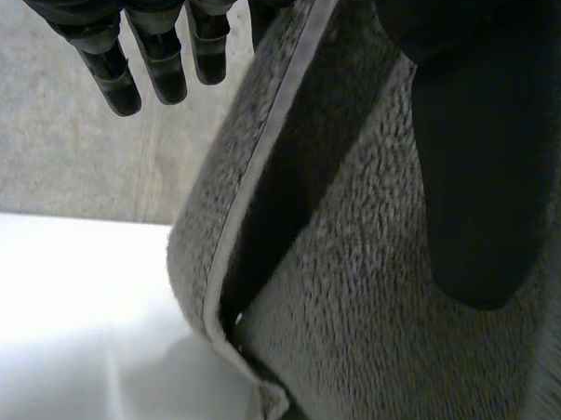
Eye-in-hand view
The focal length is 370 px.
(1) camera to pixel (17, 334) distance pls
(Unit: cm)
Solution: It's 29.2 centimetres away.
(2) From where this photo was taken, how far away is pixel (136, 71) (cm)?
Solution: I'd say 57.7 centimetres.
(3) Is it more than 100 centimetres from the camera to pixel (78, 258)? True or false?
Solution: false
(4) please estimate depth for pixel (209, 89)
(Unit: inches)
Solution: Maybe 25.0 inches.
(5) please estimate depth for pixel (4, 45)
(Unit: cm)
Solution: Its depth is about 49.9 centimetres.
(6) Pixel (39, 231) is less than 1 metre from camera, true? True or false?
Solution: true
